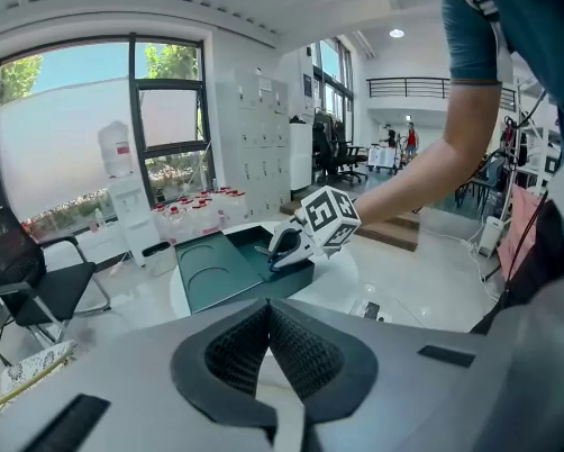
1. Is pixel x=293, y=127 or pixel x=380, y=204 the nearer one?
Pixel x=380, y=204.
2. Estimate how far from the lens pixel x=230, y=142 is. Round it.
Approximately 7 feet.
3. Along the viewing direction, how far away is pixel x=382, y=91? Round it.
Approximately 20 feet.
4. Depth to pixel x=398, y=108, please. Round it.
Approximately 20 feet.
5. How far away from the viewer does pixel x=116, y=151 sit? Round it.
Approximately 3 feet.
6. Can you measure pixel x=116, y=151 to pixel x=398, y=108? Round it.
Approximately 33 feet.
